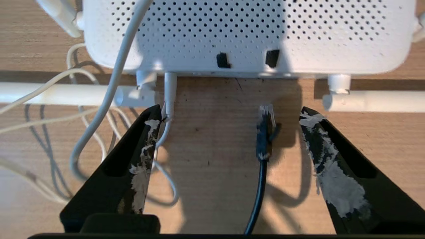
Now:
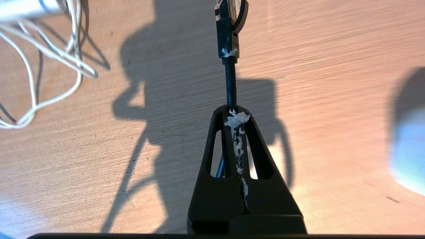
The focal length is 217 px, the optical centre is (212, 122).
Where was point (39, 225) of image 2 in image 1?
out of view
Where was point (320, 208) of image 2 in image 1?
out of view
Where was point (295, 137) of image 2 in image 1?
out of view
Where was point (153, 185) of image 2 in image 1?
out of view
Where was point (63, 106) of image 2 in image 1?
hidden
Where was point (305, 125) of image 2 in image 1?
out of view
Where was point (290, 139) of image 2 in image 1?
out of view
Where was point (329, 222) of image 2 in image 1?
out of view
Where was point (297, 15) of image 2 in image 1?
[388, 155]
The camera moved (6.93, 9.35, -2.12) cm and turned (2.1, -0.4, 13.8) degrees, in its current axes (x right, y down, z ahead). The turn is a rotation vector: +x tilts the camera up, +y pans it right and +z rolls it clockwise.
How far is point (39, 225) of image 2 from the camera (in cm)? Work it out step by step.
Match in image 1: out of view, so can't triangulate
Depth by eye: about 20.0 cm
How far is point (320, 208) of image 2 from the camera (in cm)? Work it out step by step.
Match in image 1: out of view, so can't triangulate
Depth by eye: about 20.1 cm
